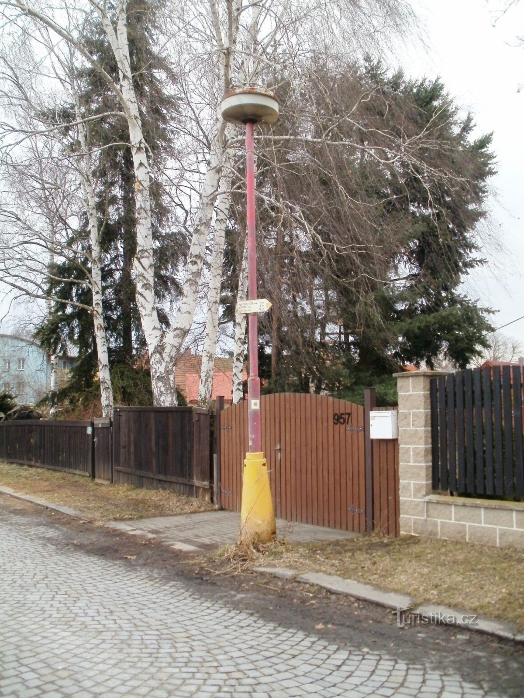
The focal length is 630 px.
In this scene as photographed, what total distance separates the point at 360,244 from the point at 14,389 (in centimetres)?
4485

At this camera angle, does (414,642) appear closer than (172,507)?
Yes

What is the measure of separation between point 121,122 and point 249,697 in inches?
702

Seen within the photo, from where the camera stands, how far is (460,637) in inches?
184

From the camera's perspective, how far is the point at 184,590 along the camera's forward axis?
20.2 ft

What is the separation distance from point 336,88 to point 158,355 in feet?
20.8

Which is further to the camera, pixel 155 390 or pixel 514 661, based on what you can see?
pixel 155 390

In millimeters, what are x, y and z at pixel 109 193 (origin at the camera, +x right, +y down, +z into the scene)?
(-4902, -5000, 20156)

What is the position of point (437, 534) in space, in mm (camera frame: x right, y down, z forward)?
(2038, 2150, 7277)

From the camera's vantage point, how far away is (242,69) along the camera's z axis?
1199cm

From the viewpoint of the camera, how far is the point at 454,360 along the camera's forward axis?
18.9 meters

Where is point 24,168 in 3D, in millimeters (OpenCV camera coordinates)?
(-5853, -4453, 15477)

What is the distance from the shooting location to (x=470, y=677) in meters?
4.01

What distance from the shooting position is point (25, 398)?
181 feet

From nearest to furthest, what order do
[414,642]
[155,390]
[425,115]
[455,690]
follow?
[455,690] < [414,642] < [155,390] < [425,115]

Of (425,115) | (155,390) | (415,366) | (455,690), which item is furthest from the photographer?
(415,366)

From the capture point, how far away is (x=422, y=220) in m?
17.5

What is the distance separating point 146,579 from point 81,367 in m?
16.1

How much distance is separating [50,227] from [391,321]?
11.6 m

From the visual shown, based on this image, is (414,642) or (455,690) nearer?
(455,690)

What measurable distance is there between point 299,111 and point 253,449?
737 centimetres

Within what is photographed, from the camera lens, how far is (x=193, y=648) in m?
4.59

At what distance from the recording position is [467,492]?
730 centimetres
